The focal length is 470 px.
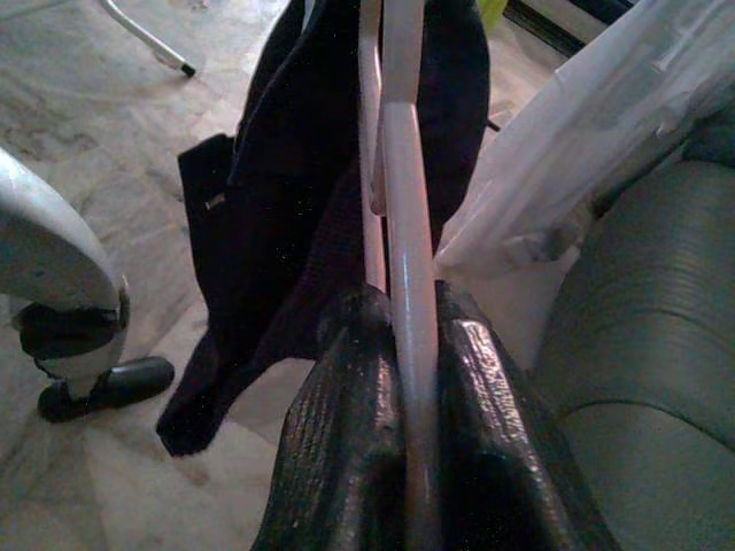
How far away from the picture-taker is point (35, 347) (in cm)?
42.1

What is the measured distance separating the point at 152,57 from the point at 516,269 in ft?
3.38

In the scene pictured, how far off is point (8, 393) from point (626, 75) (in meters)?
1.10

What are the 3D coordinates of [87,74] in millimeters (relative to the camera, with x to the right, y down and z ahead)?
(-637, -456, 1031)

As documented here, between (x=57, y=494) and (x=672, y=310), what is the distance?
90.4 cm

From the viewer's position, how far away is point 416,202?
7.9cm

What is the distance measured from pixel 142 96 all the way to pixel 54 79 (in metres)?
0.18

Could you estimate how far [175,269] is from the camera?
2.869 ft

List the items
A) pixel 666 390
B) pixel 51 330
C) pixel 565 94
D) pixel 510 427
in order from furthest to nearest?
1. pixel 565 94
2. pixel 666 390
3. pixel 51 330
4. pixel 510 427

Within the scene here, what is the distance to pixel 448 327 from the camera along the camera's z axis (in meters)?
0.07

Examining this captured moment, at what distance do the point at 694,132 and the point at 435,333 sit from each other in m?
1.06

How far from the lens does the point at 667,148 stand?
0.98 m

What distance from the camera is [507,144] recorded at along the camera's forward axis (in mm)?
832

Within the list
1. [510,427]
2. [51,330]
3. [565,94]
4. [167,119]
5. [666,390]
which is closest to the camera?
[510,427]

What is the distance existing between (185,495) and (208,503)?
0.121 ft

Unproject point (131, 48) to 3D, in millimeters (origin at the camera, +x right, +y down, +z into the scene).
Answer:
(-575, -548, 1102)

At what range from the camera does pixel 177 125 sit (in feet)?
3.40

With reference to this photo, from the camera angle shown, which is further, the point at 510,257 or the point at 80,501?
the point at 510,257

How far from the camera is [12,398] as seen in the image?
2.297 feet

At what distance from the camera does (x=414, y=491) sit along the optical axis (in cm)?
6.2

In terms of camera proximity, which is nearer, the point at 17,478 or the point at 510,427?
the point at 510,427

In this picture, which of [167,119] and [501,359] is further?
[167,119]

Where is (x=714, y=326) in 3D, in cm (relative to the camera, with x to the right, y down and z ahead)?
(46.7, 7.0, 61.3)
